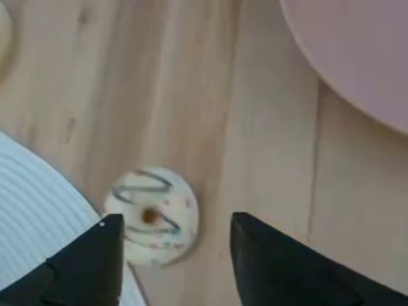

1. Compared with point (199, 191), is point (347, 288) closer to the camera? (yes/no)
yes
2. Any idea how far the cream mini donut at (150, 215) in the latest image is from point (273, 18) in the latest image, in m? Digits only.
0.127
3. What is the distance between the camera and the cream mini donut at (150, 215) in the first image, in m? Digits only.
0.184
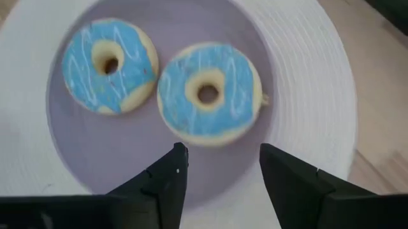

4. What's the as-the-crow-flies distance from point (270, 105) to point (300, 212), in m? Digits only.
0.109
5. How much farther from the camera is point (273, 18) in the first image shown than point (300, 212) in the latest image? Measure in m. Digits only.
0.153
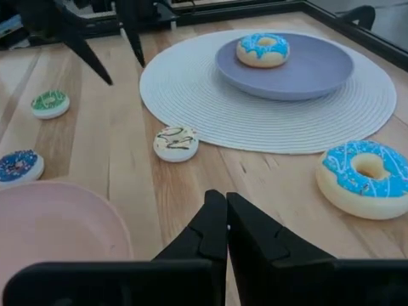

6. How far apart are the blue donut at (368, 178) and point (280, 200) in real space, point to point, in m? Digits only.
0.075
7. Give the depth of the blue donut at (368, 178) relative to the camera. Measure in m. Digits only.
0.237
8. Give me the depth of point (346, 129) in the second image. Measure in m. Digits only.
0.170
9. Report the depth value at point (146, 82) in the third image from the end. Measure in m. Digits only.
0.226
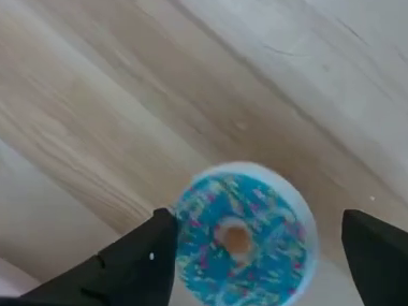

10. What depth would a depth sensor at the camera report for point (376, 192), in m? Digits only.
0.118
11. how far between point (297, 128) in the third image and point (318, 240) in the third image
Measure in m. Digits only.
0.146
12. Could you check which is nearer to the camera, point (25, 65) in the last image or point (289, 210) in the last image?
point (289, 210) in the last image
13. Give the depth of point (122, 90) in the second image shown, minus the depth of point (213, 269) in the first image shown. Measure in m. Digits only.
-0.026
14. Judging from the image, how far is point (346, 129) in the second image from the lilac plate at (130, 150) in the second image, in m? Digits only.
0.188
